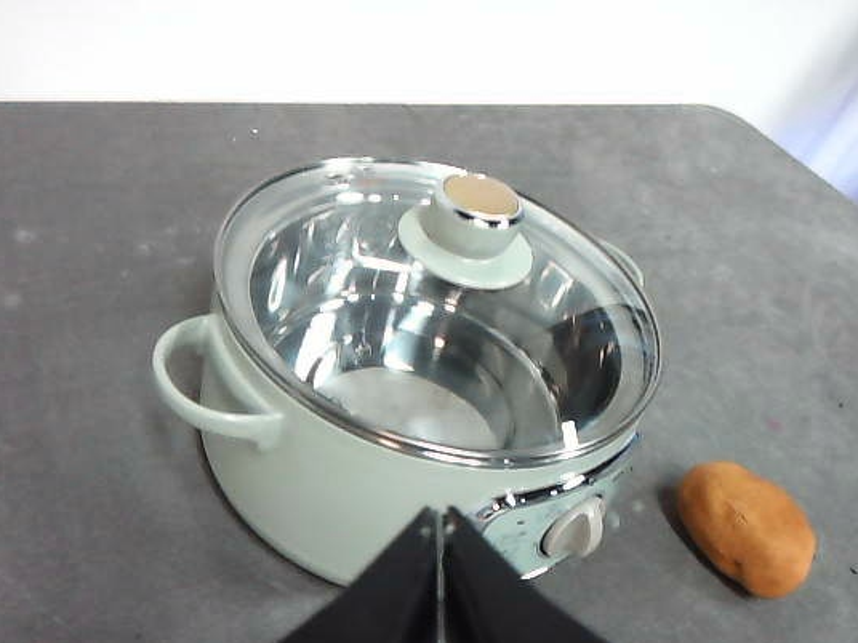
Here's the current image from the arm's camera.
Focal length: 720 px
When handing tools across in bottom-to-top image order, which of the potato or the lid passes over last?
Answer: the lid
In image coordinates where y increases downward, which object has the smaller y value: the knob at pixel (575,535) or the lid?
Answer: the lid
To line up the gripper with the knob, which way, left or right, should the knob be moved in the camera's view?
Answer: left
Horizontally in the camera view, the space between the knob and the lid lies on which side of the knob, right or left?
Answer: left
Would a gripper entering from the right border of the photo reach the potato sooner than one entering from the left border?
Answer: yes
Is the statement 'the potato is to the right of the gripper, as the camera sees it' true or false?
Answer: true
